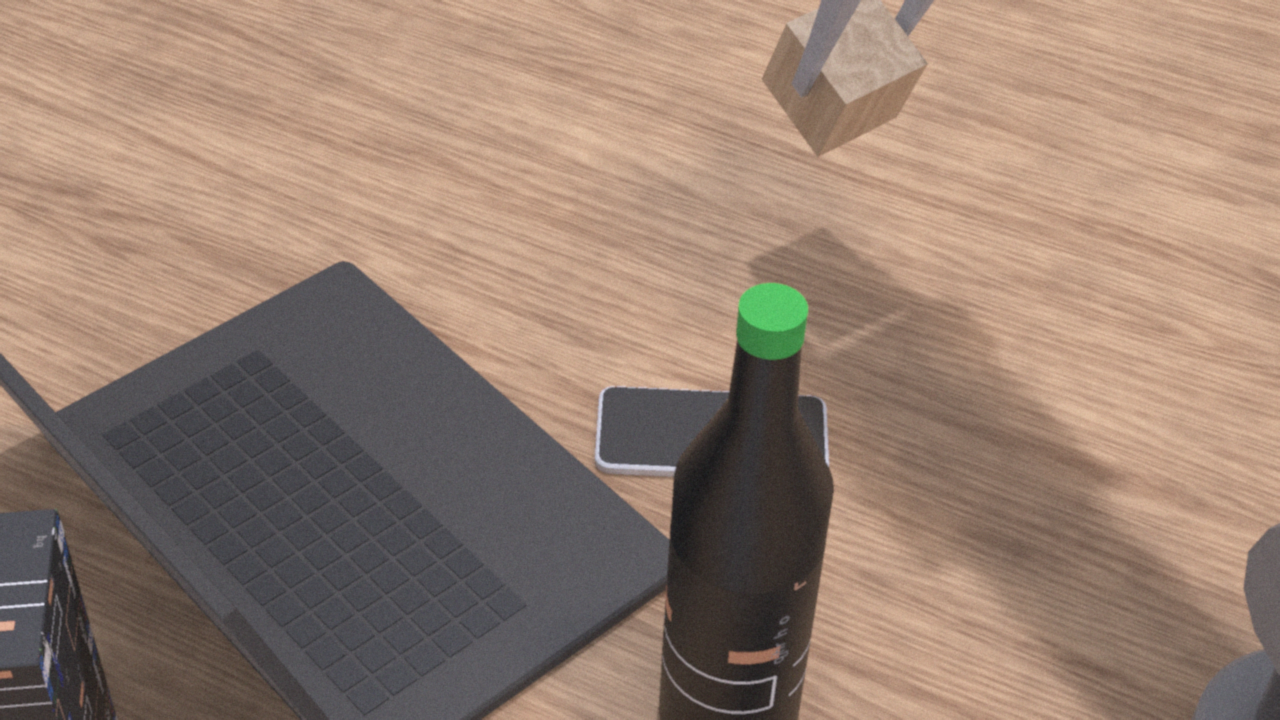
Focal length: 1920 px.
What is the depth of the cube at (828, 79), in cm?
116.8
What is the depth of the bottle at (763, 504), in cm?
89.9
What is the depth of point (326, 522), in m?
1.104
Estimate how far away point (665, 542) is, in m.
1.103
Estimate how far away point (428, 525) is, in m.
1.105
